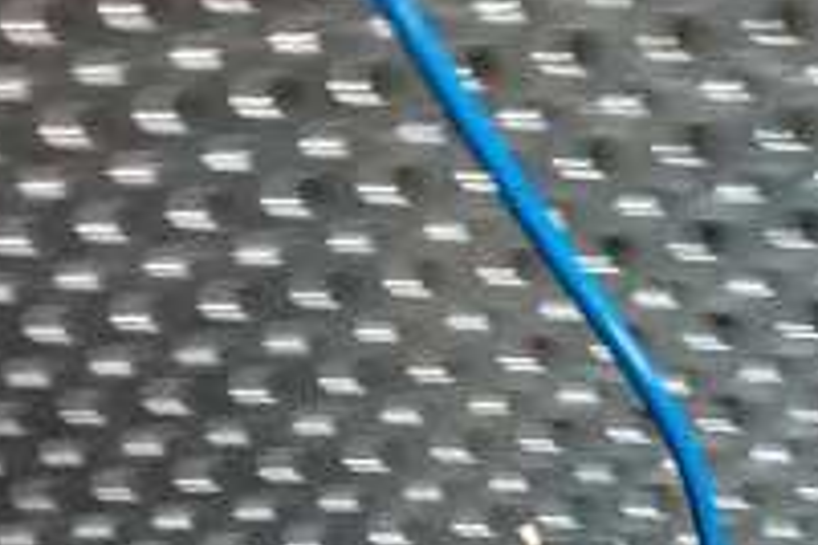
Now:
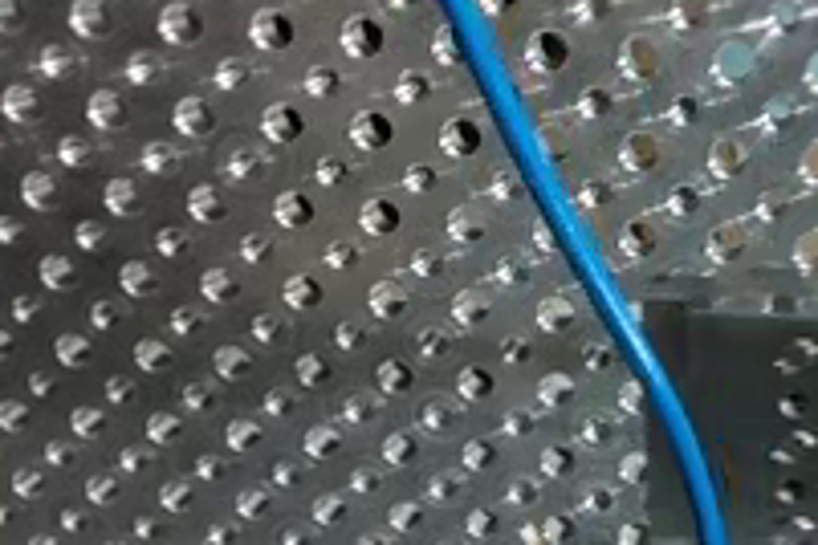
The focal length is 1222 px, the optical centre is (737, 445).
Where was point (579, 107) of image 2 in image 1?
out of view
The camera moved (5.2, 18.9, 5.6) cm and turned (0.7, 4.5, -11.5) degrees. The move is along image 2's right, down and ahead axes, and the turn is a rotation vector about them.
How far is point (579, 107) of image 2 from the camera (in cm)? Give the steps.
Same point in image 1: out of view, so can't triangulate
Depth ≈ 26.9 cm
